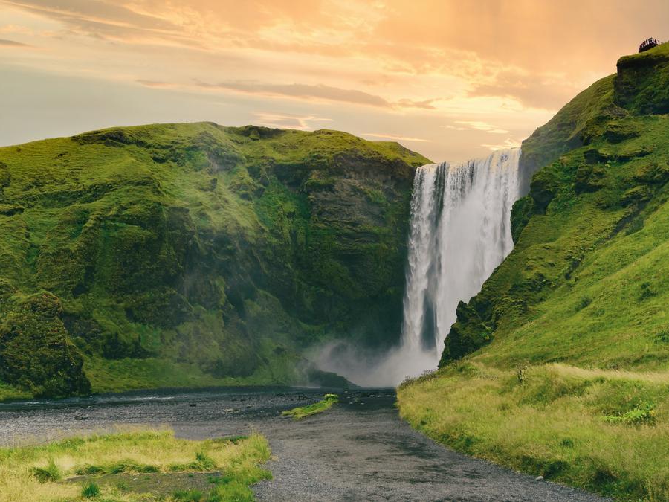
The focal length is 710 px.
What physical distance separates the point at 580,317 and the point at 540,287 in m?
17.0

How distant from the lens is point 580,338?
58290 mm

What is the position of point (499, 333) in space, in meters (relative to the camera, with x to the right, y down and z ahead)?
(17.69, 8.87, 76.73)

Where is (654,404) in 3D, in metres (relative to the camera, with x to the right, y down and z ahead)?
(14.33, 6.89, 32.06)

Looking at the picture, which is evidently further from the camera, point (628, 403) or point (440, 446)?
point (440, 446)

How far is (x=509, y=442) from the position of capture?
116 feet

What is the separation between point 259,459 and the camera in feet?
122

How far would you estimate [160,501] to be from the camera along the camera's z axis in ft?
84.2

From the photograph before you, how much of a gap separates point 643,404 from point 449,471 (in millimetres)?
9394

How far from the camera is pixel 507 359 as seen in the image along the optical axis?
6373cm

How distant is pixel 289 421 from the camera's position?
63.8 metres

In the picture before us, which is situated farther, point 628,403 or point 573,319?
point 573,319

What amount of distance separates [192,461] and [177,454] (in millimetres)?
2478

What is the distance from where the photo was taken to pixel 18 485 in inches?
959

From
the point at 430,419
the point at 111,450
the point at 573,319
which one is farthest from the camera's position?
the point at 573,319

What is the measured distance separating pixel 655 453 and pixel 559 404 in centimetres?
1214

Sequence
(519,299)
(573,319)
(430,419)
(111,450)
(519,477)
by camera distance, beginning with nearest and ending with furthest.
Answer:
(519,477)
(111,450)
(430,419)
(573,319)
(519,299)

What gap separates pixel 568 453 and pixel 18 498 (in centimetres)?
2150

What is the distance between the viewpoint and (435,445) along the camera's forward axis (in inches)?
1690

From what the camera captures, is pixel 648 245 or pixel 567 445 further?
pixel 648 245

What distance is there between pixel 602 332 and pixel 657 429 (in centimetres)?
2945

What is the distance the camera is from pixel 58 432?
2081 inches

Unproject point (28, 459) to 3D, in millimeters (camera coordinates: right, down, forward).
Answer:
(-15477, 10529, 35807)
